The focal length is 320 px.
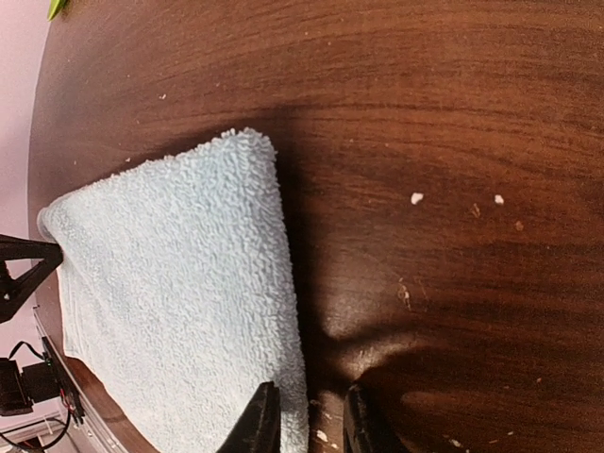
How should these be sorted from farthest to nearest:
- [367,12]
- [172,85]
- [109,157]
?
[109,157] > [172,85] > [367,12]

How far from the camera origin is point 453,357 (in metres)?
0.076

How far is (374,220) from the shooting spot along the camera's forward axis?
0.284 ft

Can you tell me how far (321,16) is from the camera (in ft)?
0.296

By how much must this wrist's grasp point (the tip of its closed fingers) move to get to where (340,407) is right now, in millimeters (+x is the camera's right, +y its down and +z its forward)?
(10, 7, 4)

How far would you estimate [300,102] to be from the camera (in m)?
0.097

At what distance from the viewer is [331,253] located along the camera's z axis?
0.310 ft

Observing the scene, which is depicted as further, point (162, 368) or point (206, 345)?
point (162, 368)

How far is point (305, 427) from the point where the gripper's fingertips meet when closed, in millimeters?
19

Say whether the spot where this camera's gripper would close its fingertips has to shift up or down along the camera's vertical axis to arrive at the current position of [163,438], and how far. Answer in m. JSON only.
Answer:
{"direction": "down", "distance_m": 0.076}

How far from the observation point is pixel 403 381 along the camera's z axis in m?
0.084

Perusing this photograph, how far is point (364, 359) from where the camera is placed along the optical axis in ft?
0.297

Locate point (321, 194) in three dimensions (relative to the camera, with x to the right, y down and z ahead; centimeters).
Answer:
(0.4, -0.9, 9.5)

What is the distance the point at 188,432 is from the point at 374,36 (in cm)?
19.3

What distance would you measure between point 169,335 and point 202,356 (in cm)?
2.4

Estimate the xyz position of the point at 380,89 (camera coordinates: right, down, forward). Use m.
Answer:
(0.021, -0.038, 0.082)

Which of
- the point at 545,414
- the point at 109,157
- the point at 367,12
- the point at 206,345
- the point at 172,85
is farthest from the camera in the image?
the point at 109,157

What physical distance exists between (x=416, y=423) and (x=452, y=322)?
0.036m

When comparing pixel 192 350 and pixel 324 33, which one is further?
pixel 192 350

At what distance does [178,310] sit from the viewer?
123 mm

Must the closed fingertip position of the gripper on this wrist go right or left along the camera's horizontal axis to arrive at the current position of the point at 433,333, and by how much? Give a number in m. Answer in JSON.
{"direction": "right", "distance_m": 0.033}

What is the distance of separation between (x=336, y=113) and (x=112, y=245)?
13.6cm

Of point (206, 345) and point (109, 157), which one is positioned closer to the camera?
point (206, 345)

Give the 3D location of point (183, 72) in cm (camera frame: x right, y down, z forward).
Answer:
(-5.8, -7.1, 13.1)

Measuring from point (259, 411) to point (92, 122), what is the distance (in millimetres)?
240

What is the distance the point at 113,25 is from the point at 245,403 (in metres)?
0.273

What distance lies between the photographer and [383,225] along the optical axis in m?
0.085
